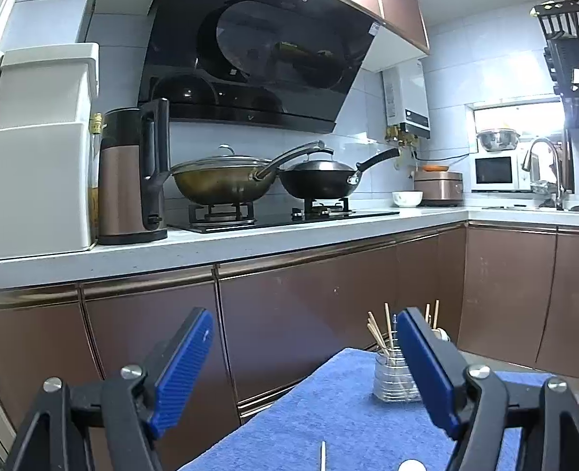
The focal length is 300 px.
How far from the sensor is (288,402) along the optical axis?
0.540 metres

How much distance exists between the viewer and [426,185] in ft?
5.281

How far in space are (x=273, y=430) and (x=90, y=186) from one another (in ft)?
1.881

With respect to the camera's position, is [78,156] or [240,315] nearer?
[78,156]

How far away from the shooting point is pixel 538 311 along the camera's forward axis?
919 mm

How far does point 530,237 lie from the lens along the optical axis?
3.107ft

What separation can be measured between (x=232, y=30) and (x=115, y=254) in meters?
0.718

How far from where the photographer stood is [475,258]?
1180 millimetres

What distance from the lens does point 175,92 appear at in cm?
87.9

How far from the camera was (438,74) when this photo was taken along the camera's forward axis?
1683 mm

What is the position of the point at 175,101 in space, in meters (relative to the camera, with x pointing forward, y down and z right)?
(0.906, -0.459, -0.399)

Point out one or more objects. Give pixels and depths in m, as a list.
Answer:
- kettle [129, 180]: 0.483 m
- white counter [261, 243]: 0.593 m
- holder [390, 377]: 0.506 m

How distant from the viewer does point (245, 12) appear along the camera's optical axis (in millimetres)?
737

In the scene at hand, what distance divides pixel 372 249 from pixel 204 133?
74.9 cm

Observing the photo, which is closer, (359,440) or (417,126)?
(359,440)

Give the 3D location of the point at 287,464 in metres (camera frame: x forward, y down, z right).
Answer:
(0.372, 0.363, -0.009)

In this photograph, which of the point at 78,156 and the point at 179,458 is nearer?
the point at 78,156
